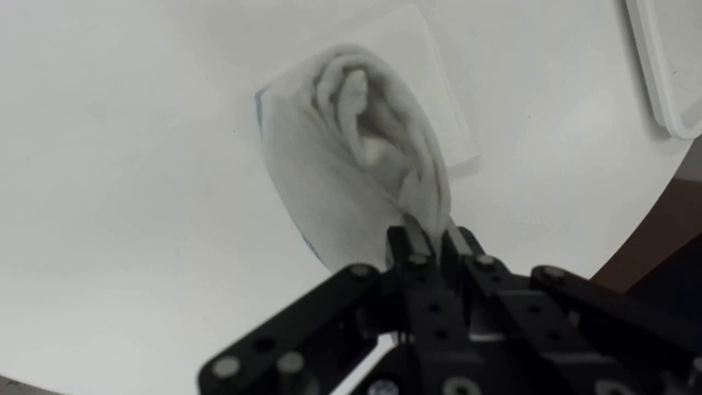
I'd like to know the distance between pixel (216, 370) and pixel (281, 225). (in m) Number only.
0.241
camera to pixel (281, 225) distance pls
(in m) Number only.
0.322
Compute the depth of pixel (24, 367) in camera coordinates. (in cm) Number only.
28.5
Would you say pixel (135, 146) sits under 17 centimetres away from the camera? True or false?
False.
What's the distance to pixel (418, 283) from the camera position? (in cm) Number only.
11.7
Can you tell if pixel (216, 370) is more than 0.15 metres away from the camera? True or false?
False.
